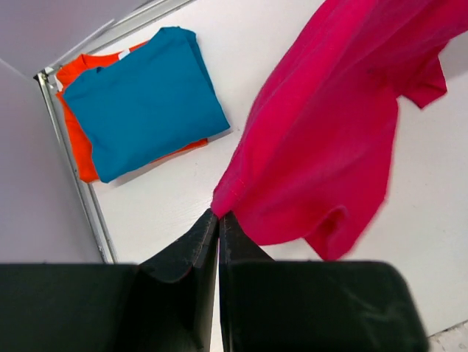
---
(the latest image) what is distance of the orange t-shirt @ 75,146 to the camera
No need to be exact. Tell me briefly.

Approximately 51 centimetres.

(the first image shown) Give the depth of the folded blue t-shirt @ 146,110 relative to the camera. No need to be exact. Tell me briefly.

Roughly 48 centimetres.

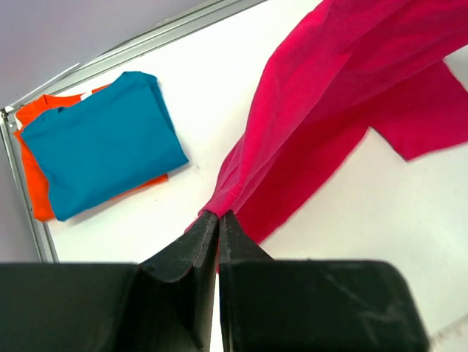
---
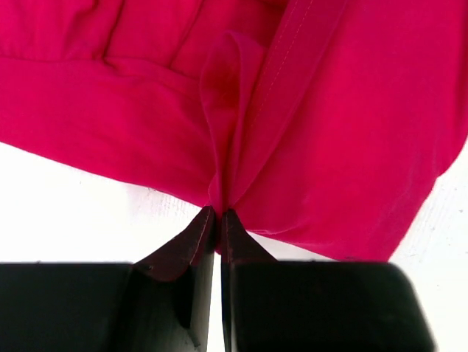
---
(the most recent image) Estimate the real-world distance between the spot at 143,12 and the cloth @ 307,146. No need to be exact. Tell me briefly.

Looks like 14 centimetres.

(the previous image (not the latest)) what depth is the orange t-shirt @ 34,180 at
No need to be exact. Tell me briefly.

50 centimetres.

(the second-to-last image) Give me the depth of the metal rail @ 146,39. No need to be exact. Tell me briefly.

Its depth is about 62 centimetres.

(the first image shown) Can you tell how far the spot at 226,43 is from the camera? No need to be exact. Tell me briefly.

54 centimetres or so.

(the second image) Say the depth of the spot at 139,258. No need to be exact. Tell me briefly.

49 centimetres, roughly.

